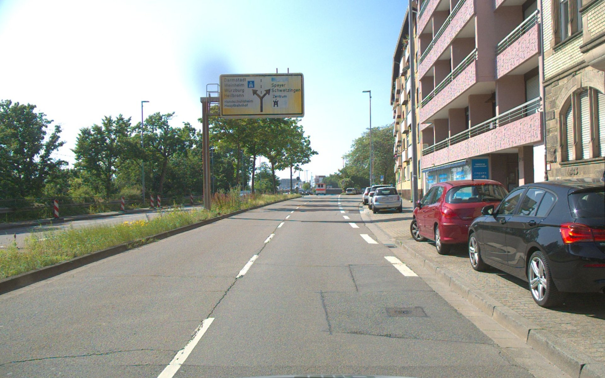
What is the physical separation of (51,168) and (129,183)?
18.0 m

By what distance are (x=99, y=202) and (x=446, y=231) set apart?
37817 mm

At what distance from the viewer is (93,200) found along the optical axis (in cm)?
4151

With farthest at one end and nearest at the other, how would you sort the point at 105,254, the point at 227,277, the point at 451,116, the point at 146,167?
the point at 146,167 > the point at 451,116 > the point at 105,254 > the point at 227,277

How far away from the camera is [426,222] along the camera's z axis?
12200mm

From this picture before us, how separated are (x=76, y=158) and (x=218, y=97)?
944 inches

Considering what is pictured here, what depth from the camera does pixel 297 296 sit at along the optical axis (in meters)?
7.36

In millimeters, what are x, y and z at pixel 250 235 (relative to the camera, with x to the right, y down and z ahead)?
(-1928, 1583, 17092)

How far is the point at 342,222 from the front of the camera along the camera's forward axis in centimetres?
2372

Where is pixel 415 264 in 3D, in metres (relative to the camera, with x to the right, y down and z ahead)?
(2.23, 1.54, 10.44)

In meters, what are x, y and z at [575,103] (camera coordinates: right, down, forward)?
(7.71, -2.27, 14.66)

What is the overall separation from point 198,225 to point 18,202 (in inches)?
666

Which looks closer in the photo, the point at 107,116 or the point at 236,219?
the point at 236,219

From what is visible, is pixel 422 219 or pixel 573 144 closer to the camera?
pixel 422 219

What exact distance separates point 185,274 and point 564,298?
6222 millimetres

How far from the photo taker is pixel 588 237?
17.8 feet

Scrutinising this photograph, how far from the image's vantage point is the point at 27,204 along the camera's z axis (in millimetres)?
32390

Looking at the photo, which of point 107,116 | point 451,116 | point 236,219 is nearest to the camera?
point 236,219

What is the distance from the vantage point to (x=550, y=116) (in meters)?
16.1

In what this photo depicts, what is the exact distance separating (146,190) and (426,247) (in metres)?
46.2

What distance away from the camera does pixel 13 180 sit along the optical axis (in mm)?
37368

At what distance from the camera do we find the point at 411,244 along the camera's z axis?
1295 centimetres
